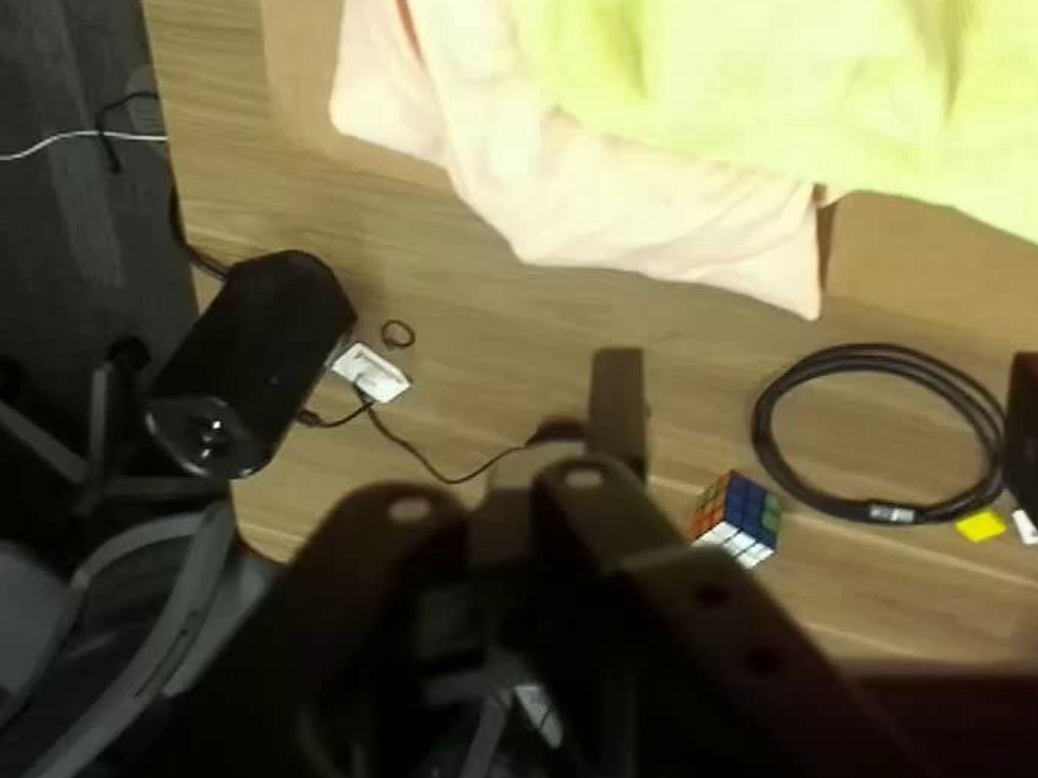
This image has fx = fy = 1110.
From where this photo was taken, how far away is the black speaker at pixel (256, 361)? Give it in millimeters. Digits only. 888
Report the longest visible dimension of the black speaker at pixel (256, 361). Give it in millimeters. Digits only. 202
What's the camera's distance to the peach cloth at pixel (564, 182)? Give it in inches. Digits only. 15.8
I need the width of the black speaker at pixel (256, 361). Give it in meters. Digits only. 0.111
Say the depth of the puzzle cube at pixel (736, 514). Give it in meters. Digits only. 0.987
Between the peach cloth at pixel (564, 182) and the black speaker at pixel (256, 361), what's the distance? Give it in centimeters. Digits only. 56.9
